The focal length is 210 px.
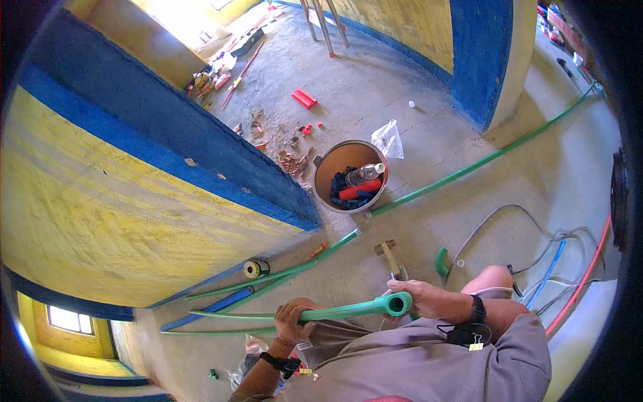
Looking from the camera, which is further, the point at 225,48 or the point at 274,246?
the point at 225,48

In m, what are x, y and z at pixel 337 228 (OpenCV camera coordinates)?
(0.108, 0.125, 0.877)

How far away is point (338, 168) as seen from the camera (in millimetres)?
894

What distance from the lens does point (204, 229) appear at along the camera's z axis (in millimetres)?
567

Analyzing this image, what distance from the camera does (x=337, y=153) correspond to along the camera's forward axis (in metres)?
0.89

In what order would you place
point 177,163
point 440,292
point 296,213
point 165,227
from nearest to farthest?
point 440,292
point 177,163
point 165,227
point 296,213

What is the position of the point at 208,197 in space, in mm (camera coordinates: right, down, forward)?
(-254, -3, 457)

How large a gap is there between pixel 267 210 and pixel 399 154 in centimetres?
60.4

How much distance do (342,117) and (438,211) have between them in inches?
27.52

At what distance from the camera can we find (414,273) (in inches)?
26.83

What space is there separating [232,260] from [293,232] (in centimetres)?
33.1

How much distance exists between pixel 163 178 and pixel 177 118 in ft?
0.43

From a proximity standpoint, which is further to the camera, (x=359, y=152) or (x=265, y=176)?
(x=359, y=152)

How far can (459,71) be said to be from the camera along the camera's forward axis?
22.17 inches

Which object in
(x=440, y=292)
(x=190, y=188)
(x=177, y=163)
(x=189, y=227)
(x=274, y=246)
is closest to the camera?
(x=440, y=292)

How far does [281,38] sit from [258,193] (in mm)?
2145

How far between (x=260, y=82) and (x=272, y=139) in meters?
0.73

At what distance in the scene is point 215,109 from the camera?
66.07 inches

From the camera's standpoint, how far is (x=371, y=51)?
1.13 metres

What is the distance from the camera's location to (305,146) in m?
1.10

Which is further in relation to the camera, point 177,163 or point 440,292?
point 177,163

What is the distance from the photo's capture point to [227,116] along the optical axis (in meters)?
1.56

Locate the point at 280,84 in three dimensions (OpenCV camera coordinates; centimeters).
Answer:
(-24.3, -88.8, 140.3)
